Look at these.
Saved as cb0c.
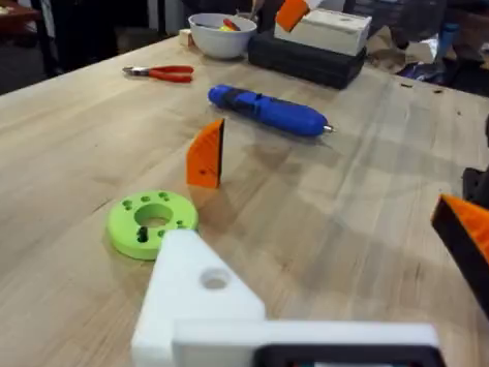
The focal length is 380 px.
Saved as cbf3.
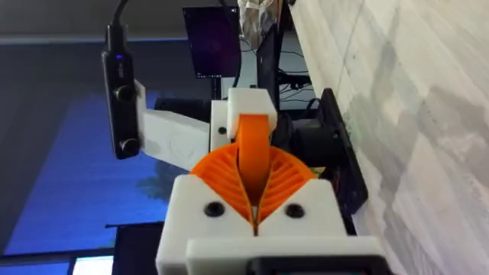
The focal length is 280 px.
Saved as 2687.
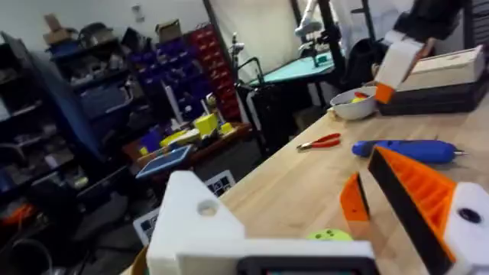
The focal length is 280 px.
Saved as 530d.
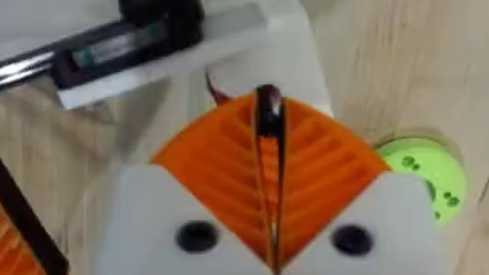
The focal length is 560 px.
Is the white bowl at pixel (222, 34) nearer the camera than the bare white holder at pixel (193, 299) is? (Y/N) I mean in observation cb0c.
N
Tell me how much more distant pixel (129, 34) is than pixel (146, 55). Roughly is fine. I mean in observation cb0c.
153 cm
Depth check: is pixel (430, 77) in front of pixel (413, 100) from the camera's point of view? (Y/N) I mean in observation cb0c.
N
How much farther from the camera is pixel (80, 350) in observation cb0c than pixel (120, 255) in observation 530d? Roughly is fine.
15 cm
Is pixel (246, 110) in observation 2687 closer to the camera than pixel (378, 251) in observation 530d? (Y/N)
N
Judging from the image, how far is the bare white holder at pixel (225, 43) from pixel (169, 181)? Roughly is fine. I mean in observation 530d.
5 cm
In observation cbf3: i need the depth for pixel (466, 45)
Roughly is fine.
21 cm
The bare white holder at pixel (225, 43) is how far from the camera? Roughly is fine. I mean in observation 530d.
19 cm
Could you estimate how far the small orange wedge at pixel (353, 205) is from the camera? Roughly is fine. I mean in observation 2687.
48 cm
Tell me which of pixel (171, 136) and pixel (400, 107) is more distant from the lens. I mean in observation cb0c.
Pixel (400, 107)
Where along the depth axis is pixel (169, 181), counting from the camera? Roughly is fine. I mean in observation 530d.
16 cm
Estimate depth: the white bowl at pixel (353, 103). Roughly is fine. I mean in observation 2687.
85 cm
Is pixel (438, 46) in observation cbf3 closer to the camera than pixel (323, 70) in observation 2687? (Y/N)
Y
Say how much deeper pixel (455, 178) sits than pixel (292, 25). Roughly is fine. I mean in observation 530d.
24 cm
